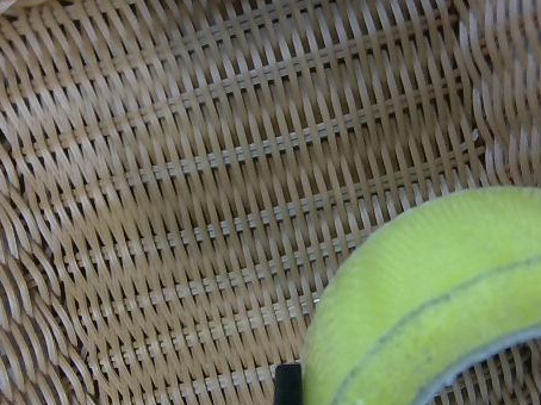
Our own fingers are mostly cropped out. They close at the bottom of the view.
(1) Is the tape at x=482, y=272 on the left or right of the gripper as seen in the photo? Format: JSON
Solution: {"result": "right"}
(2) distance gripper fingertips→the basket weave in centimeters? Format: JSON
Solution: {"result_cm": 11.8}
(3) For the gripper to line up with the tape at x=482, y=272, what vertical move in the tool frame is needed in centimeters? Format: JSON Use signs: + is up.
Solution: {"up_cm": 4.9}
